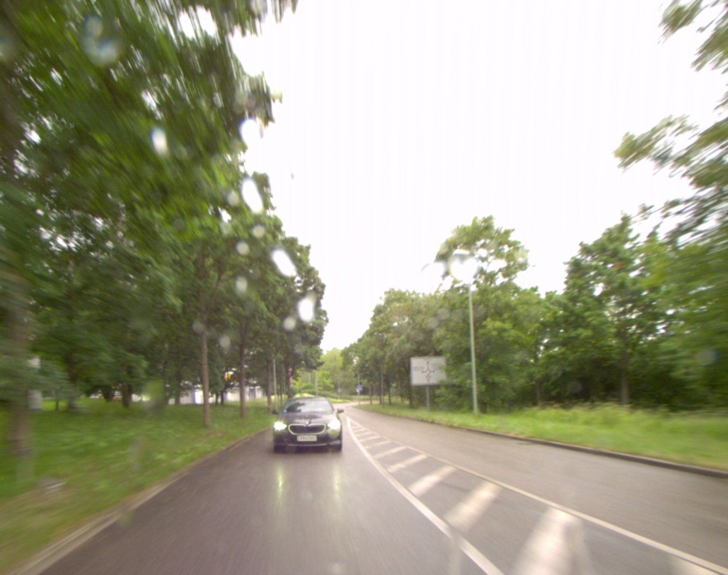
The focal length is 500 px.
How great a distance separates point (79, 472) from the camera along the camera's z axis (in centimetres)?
757

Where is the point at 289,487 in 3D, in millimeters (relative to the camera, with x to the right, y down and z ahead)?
(-1289, 3437, 8137)

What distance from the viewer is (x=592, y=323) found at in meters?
29.0

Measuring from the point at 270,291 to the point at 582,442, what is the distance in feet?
40.4

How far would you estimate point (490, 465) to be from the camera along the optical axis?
1040cm

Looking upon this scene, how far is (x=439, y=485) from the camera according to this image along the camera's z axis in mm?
8186

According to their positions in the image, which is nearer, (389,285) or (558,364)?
(558,364)

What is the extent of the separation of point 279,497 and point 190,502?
1408 mm

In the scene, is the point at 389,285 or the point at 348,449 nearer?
the point at 348,449

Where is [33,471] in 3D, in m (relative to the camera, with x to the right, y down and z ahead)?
(-4.53, 2.44, 5.96)

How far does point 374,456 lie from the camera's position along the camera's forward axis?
1199 cm

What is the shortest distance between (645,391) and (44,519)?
37.5 m

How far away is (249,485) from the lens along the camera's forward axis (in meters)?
8.44

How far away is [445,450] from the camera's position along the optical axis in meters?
13.0

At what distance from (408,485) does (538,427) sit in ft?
30.3

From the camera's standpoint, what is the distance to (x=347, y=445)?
14429mm

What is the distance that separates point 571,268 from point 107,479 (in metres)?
31.7

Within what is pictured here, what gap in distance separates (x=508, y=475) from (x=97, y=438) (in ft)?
31.7

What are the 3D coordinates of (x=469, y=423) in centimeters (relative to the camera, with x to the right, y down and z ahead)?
(445, 586, 2143)

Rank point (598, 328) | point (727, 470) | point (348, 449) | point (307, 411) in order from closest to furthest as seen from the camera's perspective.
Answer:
point (727, 470), point (348, 449), point (307, 411), point (598, 328)

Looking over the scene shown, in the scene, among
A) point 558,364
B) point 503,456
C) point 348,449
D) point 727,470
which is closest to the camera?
point 727,470

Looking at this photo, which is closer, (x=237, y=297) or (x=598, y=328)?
(x=237, y=297)

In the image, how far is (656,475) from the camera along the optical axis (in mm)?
9305
